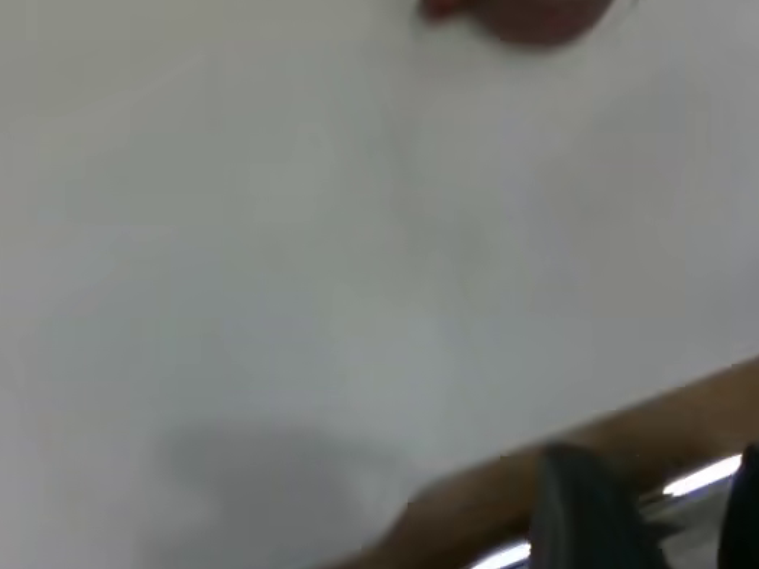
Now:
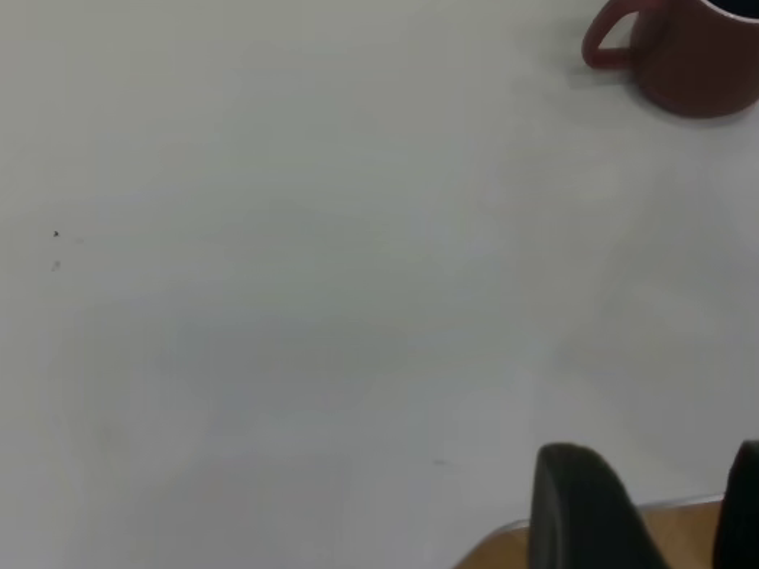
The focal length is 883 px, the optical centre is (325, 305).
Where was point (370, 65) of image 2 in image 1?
[210, 63]
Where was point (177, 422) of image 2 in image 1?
[131, 485]
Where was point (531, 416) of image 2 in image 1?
[434, 399]
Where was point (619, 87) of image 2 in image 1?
[462, 26]
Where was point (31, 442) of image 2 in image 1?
[10, 536]
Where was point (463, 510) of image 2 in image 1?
[393, 497]
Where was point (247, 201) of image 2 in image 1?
[131, 250]
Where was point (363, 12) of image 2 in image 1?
out of view
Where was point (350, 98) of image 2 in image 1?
[199, 108]
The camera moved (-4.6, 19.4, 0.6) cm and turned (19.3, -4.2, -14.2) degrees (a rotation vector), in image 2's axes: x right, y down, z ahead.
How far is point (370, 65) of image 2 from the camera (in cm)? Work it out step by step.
Same point in image 1: (210, 63)
Lens distortion: small
Corrected for the turn = (210, 63) rotated by (-19.3, 4.2, 14.2) degrees = (302, 352)
Parallax in y = 352 - 65 = 287 px
Pixels from centre = 352 - 305 = 47 px
Depth = (focal length * move down - pixels from centre * move ahead) / parallax = (883 * 19.4 - 47 * 0.6) / 287 = (17130.2 - 28.2) / 287 = 17102 / 287 = 59.6 cm
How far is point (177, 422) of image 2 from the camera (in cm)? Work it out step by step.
Same point in image 1: (131, 485)
Lens distortion: small
Corrected for the turn = (131, 485) rotated by (-19.3, 4.2, 14.2) degrees = (96, 767)
Parallax in y = 767 - 422 = 345 px
Pixels from centre = 767 - 305 = 462 px
Depth = (focal length * move down - pixels from centre * move ahead) / parallax = (883 * 19.4 - 462 * 0.6) / 345 = (17130.2 - 277.2) / 345 = 16853 / 345 = 48.8 cm
